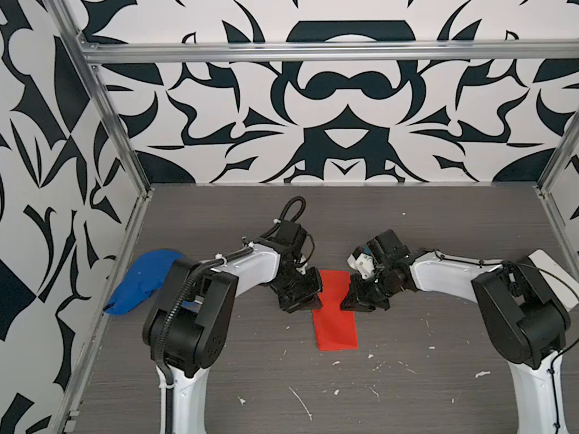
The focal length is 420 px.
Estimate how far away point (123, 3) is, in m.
0.894
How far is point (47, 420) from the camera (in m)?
0.858
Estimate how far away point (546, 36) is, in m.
0.962
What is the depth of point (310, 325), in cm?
95.7
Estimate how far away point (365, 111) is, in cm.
111.1
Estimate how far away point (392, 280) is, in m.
0.808
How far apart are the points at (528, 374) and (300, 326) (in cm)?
50.2
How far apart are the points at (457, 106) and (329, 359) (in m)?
0.711
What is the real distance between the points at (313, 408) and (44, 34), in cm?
96.3
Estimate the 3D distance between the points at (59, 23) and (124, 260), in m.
0.567
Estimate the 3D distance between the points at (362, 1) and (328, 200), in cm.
54.3
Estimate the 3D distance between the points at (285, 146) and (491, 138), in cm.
57.6
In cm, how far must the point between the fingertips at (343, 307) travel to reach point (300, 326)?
11.1
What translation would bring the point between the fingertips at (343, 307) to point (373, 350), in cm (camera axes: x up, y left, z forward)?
-8.1, -6.3, -6.8
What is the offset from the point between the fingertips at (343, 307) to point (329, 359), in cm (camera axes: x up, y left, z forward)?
-9.9, 3.3, -7.8
